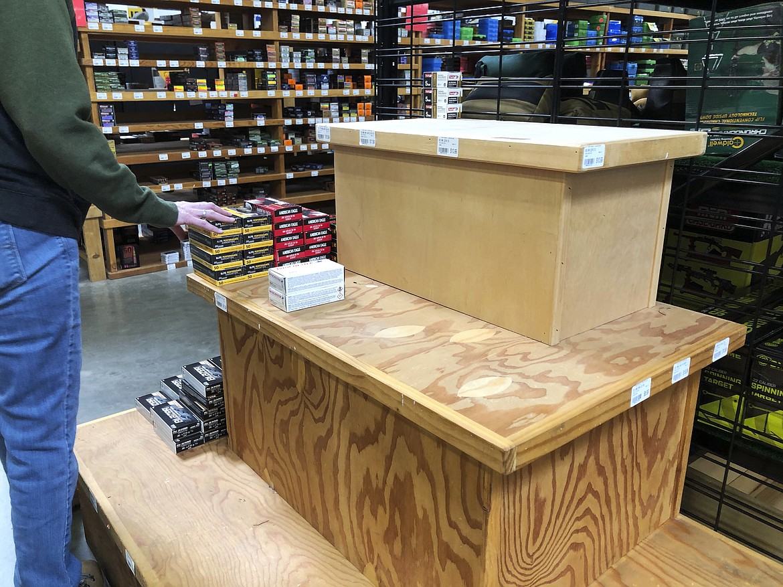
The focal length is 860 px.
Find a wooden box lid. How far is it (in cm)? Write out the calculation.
Pixel: (518, 143)
Edge pixels: (318, 134), (703, 149)
Span in the image = √((703 − 318)² + (149 − 134)²) = 385 px
Physical span ≈ 79.5 cm
Distance from the camera = focal length × physical span / span in the image = 860 × 79.5 / 385 = 177.6 cm
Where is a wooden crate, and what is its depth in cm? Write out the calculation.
Pixel: (510, 216)
Edge pixels: (337, 200), (663, 231)
Span in the image = √((663 − 337)² + (231 − 200)²) = 327 px
Physical span ≈ 69.4 cm
Distance from the camera = focal length × physical span / span in the image = 860 × 69.4 / 327 = 182.5 cm
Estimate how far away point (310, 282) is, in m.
1.986
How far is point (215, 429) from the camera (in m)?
2.403
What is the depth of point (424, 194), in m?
1.949
